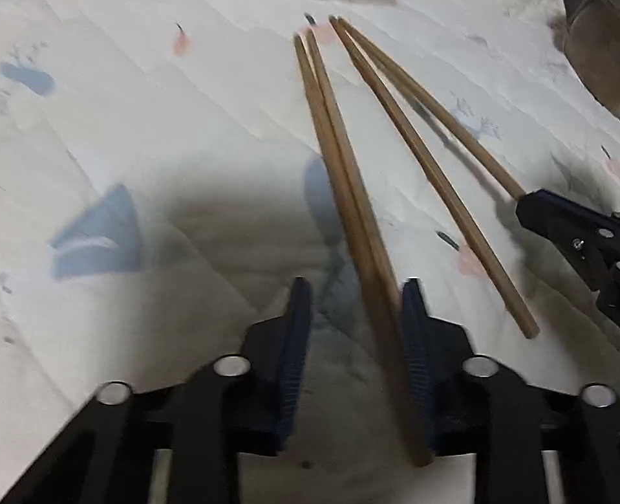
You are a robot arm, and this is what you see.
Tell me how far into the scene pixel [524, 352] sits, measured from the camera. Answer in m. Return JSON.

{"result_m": 0.160}

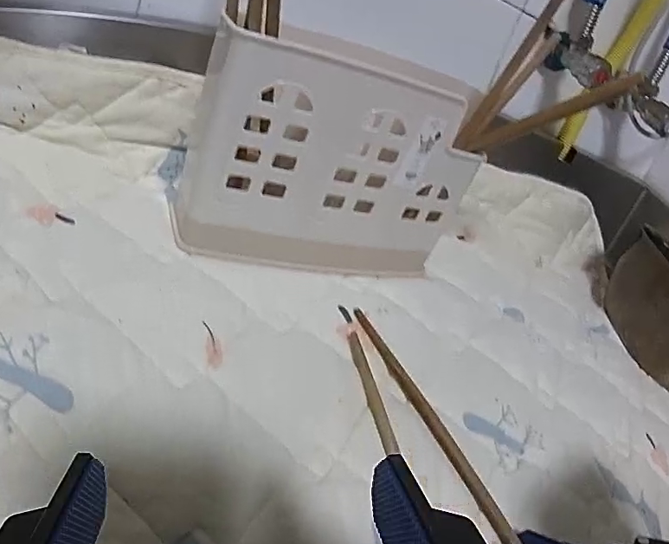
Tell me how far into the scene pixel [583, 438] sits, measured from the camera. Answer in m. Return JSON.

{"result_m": 0.328}

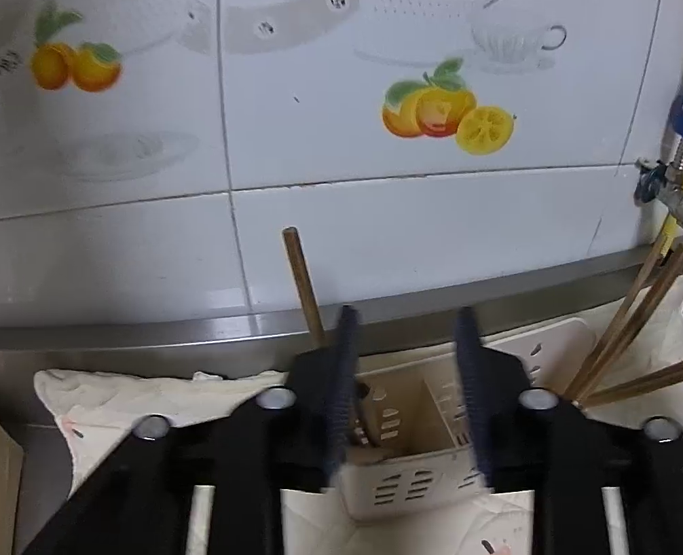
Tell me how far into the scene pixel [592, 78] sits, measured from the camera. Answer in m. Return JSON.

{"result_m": 0.248}

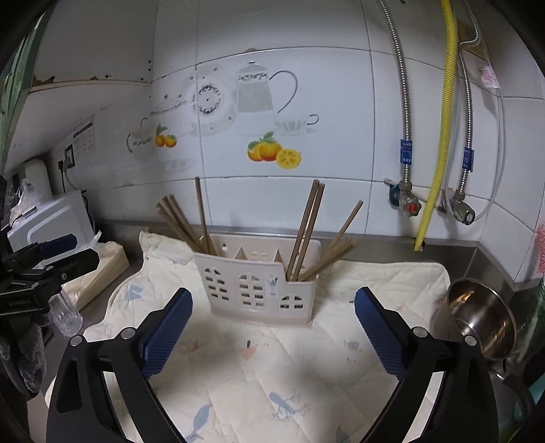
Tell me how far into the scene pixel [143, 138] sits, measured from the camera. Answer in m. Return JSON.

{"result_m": 0.395}

